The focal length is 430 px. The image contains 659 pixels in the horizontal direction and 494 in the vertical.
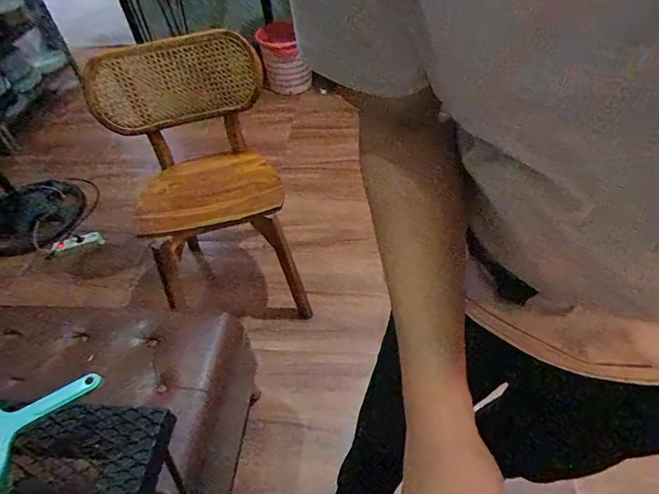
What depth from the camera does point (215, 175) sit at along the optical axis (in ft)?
4.240

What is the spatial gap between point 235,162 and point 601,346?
1.164 meters

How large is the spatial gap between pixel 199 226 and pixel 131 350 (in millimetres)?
387

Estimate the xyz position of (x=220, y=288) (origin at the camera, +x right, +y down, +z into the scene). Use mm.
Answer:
(-395, 151, 1545)

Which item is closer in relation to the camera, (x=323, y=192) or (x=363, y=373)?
(x=363, y=373)

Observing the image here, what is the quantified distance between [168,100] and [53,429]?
41.44 inches

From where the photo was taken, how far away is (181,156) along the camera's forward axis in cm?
150.3

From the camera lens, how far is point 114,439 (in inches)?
21.17

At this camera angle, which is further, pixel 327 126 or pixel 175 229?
pixel 327 126

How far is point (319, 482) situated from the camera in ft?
3.813

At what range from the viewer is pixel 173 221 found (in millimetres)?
1171

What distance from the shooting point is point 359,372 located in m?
1.354

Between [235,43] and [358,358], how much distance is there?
103.8 cm

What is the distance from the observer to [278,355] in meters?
1.309

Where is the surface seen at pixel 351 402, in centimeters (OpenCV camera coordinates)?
(6.6, 47.6, 130.3)

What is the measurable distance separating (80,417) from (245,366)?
0.571 m

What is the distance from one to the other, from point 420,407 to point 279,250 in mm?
1196

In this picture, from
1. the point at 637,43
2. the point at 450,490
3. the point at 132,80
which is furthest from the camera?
the point at 132,80

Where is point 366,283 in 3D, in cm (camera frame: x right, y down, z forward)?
(13.2, 13.4, 154.7)

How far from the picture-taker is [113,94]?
1.203 metres

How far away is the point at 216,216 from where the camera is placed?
48.07 inches

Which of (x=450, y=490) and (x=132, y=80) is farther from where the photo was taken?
(x=132, y=80)

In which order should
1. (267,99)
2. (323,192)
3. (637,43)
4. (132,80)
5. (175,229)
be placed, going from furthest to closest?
(267,99)
(323,192)
(132,80)
(175,229)
(637,43)
